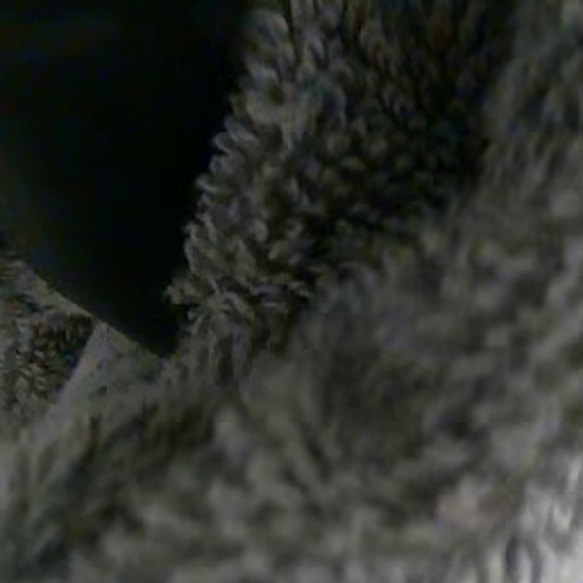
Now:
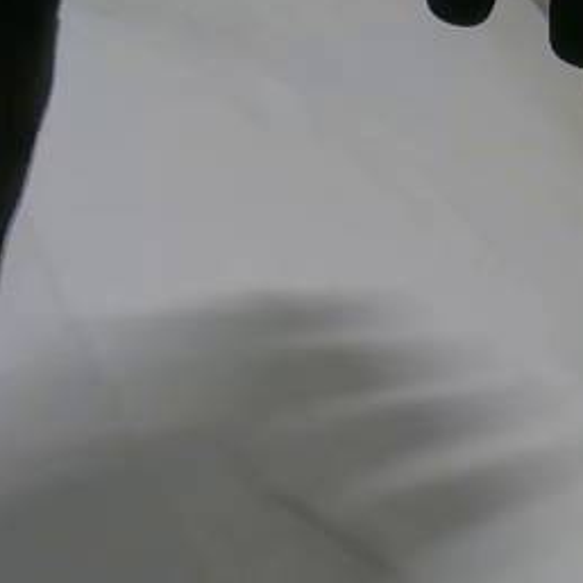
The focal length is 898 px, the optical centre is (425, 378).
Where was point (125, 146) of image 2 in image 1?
out of view
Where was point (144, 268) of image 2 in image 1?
out of view
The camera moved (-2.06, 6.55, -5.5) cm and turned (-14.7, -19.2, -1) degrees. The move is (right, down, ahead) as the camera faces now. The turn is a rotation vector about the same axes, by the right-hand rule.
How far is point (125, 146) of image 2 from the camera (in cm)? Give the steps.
Match in image 1: out of view, so can't triangulate
Depth: about 24.4 cm
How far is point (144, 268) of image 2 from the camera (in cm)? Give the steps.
Match in image 1: out of view, so can't triangulate
Depth: about 21.8 cm
